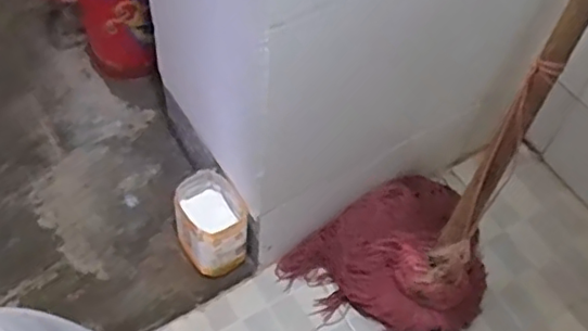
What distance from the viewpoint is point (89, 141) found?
43.31 inches

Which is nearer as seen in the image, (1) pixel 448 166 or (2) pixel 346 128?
(2) pixel 346 128

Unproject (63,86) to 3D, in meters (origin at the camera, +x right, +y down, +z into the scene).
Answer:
(-0.387, -0.133, 1.115)

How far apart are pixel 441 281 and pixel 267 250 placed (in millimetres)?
244

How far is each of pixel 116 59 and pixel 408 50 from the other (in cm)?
56.7

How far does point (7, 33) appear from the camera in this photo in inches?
47.40

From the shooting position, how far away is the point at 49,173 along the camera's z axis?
1053 millimetres

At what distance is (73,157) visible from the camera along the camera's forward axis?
3.526 feet

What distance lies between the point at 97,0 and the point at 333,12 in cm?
53.5

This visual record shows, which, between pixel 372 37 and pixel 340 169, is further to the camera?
pixel 340 169

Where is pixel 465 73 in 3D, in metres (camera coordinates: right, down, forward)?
(0.223, -0.119, 0.868)

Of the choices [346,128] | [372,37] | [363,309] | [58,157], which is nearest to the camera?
[372,37]

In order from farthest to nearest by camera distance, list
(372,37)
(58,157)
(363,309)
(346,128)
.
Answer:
(58,157) > (363,309) > (346,128) > (372,37)

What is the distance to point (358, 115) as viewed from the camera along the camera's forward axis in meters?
0.798

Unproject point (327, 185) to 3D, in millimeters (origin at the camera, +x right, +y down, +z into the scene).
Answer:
(44, 26, 890)

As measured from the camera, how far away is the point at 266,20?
0.585 meters

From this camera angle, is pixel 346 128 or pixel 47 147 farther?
pixel 47 147

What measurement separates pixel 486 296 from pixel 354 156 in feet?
0.985

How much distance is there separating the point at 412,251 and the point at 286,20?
422 millimetres

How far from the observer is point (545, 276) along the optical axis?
965 millimetres

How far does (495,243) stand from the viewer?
100.3 cm

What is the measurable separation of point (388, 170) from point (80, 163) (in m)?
0.492

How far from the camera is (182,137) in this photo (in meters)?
1.041
